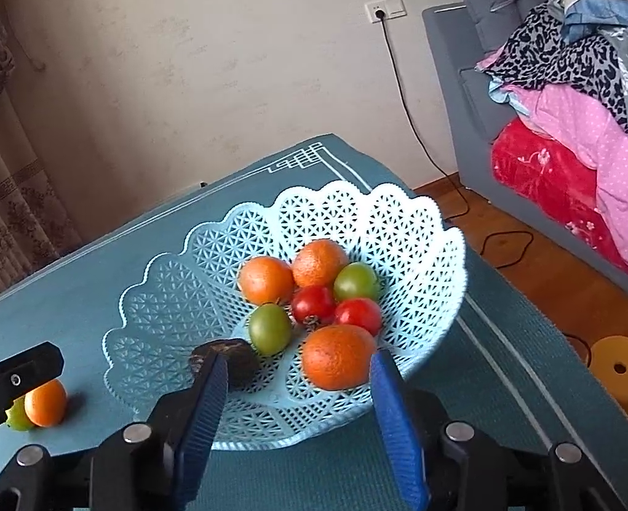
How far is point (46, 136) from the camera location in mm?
1199

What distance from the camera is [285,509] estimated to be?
151 mm

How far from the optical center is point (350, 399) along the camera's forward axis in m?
0.183

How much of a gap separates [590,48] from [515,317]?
1111 mm

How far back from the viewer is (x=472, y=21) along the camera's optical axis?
1295mm

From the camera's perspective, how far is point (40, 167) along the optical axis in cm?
119.6

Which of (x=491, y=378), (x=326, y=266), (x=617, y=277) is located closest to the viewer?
(x=491, y=378)

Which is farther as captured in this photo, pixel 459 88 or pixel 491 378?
pixel 459 88

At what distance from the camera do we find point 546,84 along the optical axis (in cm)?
99.9

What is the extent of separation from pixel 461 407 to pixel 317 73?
58.16 inches

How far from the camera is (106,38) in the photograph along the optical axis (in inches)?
43.91

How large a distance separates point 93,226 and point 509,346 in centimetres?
164.2

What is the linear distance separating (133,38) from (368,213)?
139.1 cm

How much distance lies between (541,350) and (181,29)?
1.501 m

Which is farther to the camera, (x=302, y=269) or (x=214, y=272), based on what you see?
(x=214, y=272)

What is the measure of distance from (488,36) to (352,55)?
59.9 centimetres

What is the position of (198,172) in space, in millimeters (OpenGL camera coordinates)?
(-468, 339, -1466)

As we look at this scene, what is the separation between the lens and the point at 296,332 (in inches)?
9.50

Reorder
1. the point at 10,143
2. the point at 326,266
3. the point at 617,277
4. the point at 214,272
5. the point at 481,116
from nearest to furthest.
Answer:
the point at 326,266
the point at 214,272
the point at 617,277
the point at 10,143
the point at 481,116

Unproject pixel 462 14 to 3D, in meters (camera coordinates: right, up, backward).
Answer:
(0.641, 1.024, -1.285)

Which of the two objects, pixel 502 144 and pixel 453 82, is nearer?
pixel 502 144

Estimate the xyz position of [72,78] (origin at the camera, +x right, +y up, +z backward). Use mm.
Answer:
(-935, 701, -1140)

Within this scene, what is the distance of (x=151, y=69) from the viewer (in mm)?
1229
